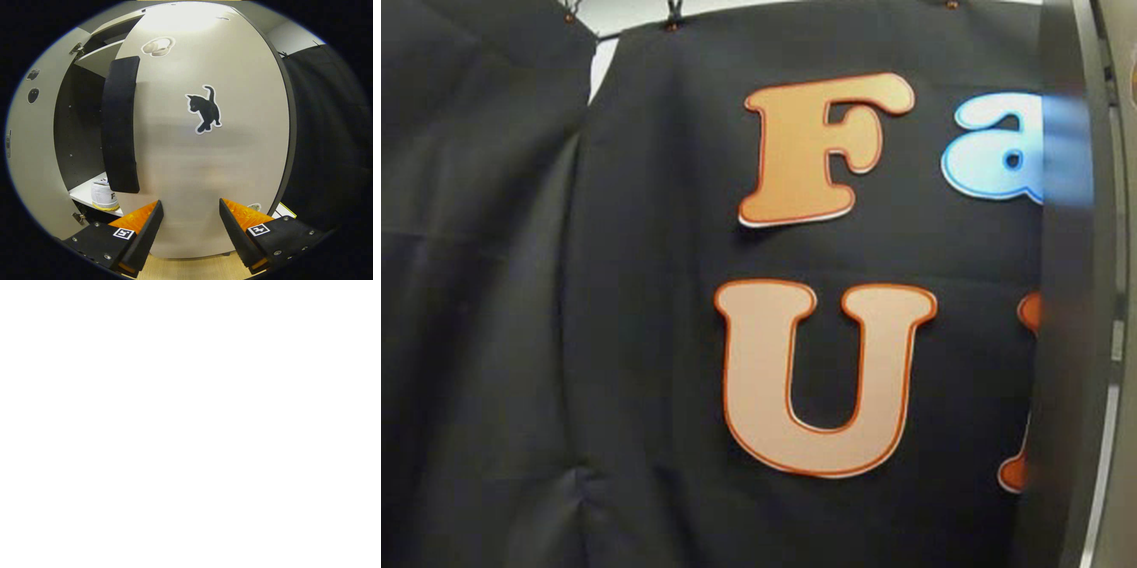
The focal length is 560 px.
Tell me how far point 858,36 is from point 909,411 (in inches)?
31.77

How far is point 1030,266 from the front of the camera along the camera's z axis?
0.719 meters

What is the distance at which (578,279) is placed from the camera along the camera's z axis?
963 mm

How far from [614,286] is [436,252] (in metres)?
0.335

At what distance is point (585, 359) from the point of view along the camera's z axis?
901mm

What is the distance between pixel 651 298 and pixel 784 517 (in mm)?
476

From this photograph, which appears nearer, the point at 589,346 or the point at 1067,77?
the point at 1067,77

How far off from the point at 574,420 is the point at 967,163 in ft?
2.573

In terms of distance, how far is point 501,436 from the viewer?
745mm

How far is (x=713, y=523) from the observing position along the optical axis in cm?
82.0

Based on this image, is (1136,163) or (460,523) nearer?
(1136,163)

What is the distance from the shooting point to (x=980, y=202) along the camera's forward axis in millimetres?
773

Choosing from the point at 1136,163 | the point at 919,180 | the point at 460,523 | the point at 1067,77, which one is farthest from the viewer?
the point at 919,180

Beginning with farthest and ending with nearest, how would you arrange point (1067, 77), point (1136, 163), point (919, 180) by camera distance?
point (919, 180), point (1067, 77), point (1136, 163)

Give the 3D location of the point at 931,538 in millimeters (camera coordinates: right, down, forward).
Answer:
(247, 416, 685)

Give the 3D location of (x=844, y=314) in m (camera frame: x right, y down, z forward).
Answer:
(0.127, 0.050, 0.810)

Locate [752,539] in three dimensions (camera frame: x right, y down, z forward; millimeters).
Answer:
(-23, 461, 791)

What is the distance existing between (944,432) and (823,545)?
0.281m

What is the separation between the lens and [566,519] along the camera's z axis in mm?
775

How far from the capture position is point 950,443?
0.707m

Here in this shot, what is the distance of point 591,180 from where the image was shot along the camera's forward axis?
1.029 m

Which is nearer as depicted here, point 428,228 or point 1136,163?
point 1136,163

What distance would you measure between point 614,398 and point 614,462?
120 mm
